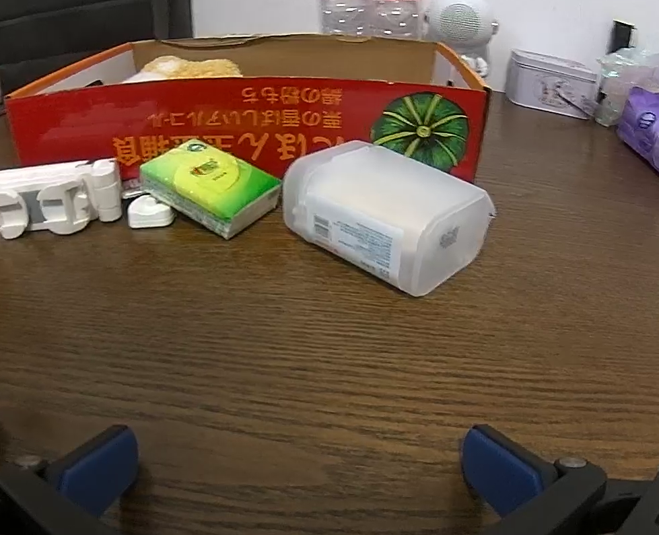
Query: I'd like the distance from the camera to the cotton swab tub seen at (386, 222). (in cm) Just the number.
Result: 21.0
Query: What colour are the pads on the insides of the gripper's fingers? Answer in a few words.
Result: Dark blue
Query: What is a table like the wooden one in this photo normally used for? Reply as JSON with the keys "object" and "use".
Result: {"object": "table", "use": "holding things on a flat surface"}
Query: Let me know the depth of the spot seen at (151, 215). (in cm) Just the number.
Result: 26.7
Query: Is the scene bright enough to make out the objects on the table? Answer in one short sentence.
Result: Yes, the scene is lit well enough to see the objects clearly.
